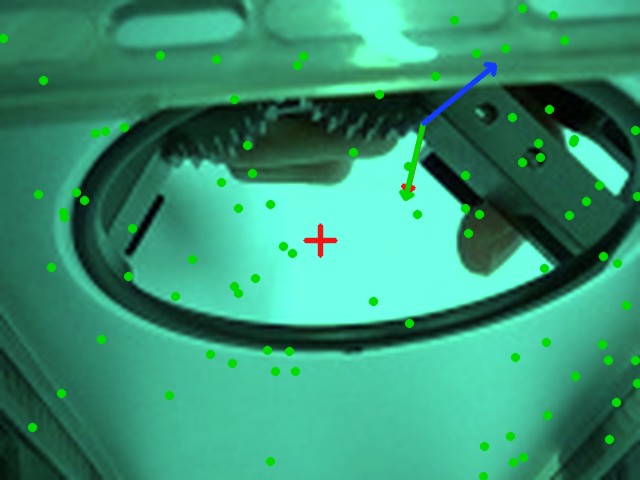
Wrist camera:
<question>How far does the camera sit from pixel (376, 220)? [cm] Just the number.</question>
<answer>32.7</answer>
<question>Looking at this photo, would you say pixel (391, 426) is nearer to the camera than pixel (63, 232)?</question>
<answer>no</answer>
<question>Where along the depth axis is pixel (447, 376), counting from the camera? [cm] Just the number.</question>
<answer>9.0</answer>
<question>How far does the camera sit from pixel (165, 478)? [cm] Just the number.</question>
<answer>10.9</answer>
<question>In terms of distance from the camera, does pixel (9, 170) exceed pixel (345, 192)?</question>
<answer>no</answer>
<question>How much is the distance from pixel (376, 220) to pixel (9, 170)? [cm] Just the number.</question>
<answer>27.4</answer>
